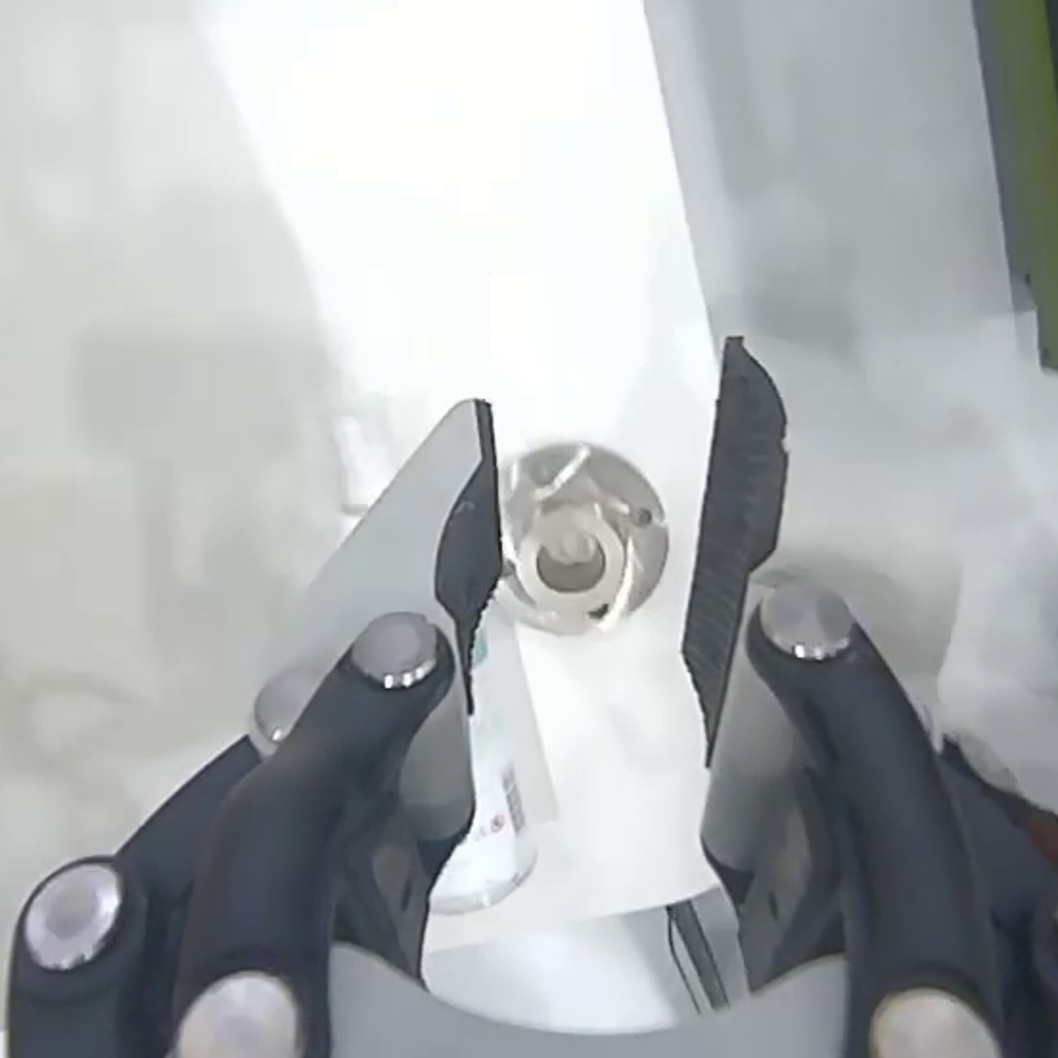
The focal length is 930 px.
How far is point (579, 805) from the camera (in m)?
0.287
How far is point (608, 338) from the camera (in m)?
0.258
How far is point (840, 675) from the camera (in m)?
0.084
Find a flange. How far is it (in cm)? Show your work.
Pixel: (577, 543)
Endpoints: (587, 443), (587, 633)
Size in the image = 633 - 443 = 190 px
Physical size ≈ 5.4 cm
Depth = focal length × physical size / size in the image = 930 × 5.4 / 190 = 26.4 cm
